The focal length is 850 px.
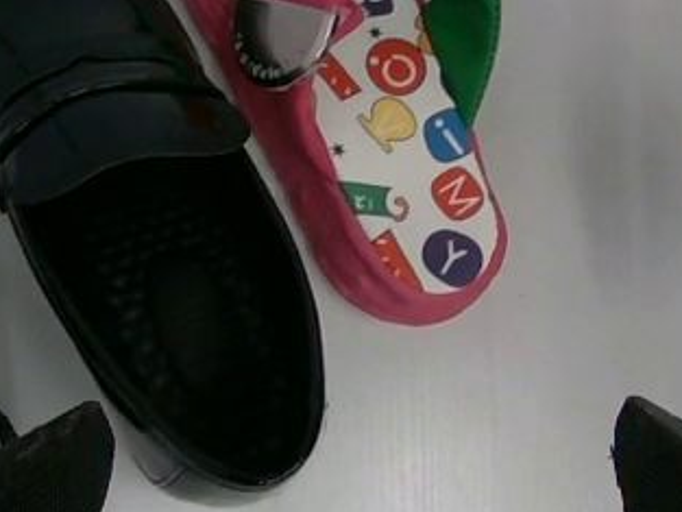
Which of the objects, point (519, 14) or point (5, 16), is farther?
point (519, 14)

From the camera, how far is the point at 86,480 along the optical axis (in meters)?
0.14

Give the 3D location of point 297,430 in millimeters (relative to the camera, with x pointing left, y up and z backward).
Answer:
(14, -56, -271)

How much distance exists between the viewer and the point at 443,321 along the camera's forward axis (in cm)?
39.3

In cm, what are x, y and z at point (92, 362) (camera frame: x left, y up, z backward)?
(7.9, -3.4, -27.3)

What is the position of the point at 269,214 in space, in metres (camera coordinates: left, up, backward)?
(0.025, 0.014, -0.299)

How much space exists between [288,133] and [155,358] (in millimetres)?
104

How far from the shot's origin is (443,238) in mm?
359

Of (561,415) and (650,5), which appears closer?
(561,415)

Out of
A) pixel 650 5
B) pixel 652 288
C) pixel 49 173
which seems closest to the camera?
pixel 49 173

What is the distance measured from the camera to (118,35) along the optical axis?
0.31m

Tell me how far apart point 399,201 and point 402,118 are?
0.04 metres

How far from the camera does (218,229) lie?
0.34m

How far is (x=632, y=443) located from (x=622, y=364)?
11.66 inches

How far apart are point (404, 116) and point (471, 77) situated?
33 mm

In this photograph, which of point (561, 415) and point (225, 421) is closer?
point (225, 421)

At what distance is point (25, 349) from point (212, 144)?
12.1 cm

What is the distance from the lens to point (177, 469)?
10.44 inches

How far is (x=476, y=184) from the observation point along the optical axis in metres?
0.37

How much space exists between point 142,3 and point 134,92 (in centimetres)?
5.9

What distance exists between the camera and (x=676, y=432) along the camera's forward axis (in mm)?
119

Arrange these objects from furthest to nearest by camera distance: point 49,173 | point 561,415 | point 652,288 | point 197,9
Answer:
point 652,288 → point 561,415 → point 197,9 → point 49,173

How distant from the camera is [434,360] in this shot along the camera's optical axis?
388 mm
